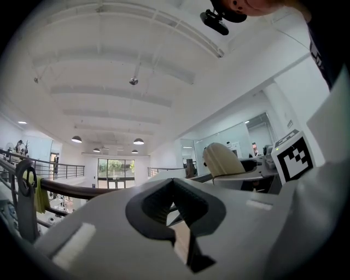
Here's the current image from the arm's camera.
(1) Guess how far the case located at <222, 161> is from the lens. Use m. Number only.
Solution: 0.15
(2) Distance between the spot at pixel <175, 79> and the case located at <222, 161> please
Use m. Number only.
Solution: 2.92
(3) I'd like the distance from the camera to the spot at pixel <184, 106>. Use m. Number only.
Solution: 2.77
(4) Could you figure out which of the spot at pixel <108, 78> and the spot at pixel <115, 86> is farther away?
Solution: spot at pixel <115, 86>
